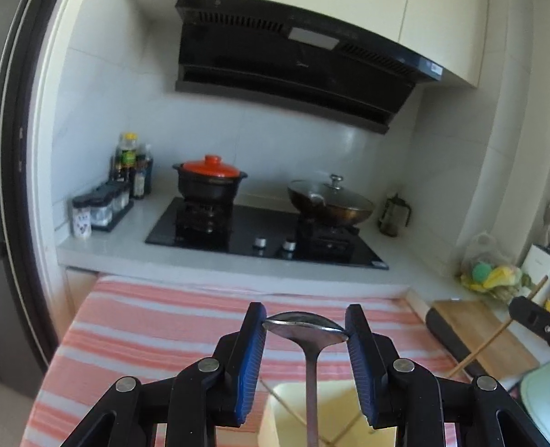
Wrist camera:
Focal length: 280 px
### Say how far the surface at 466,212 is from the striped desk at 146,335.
40.1 inches.

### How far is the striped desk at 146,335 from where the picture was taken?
18.9 inches.

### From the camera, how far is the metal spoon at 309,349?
4.4 inches.

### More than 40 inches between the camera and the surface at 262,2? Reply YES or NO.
NO.

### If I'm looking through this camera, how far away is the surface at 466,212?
32.5 inches.

